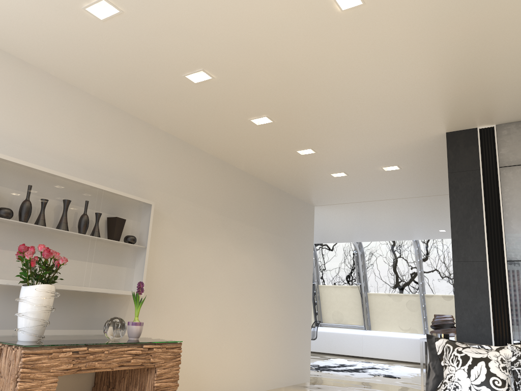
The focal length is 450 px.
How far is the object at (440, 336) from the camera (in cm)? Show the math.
Edges: (432, 335), (449, 334)
Actual size ≈ 16.3 cm
Size in pixels = √((449 - 432)² + (335 - 334)²) = 17 px
Distance = focal length · actual size / size in pixels = 450 · 16.3 / 17 = 431.5 cm
